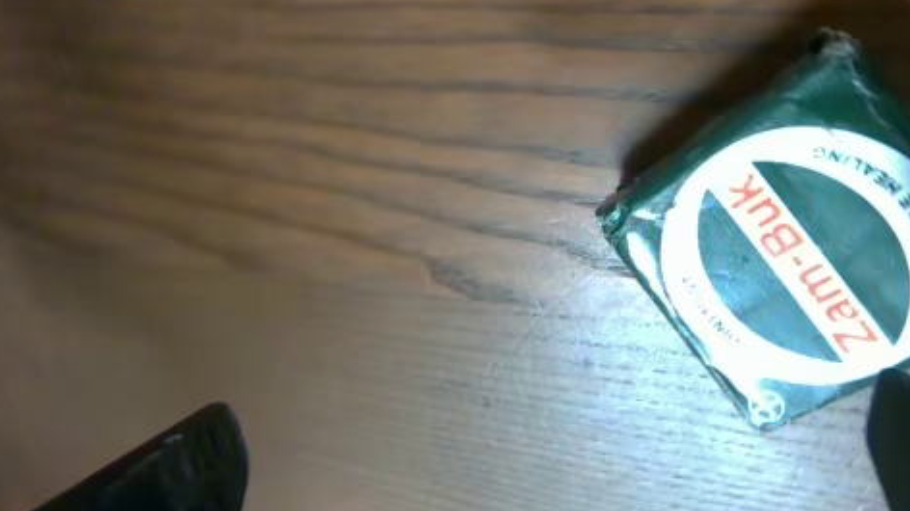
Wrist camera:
What is the fingertip distance to the small dark green round pack (cm)? Format: JSON
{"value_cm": 6.7}
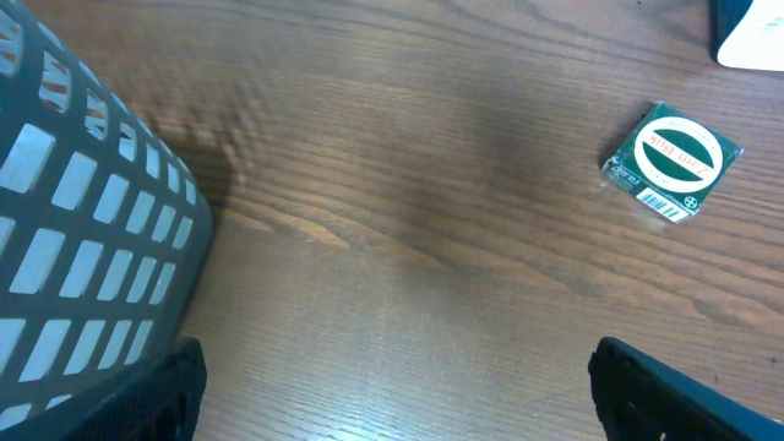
What is the fingertip distance to the round white label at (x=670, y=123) (cm)? Format: JSON
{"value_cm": 28.9}
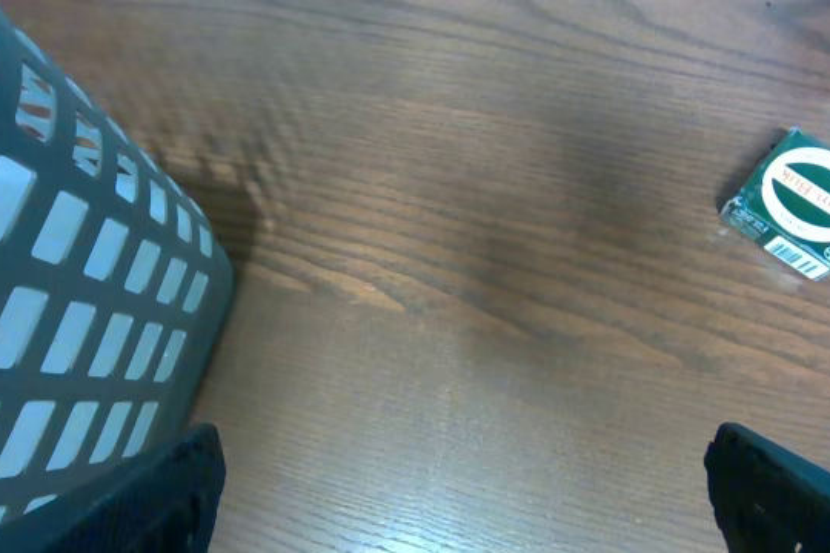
What is the fingertip distance to the small green box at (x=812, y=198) (cm)? Format: JSON
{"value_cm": 27.4}
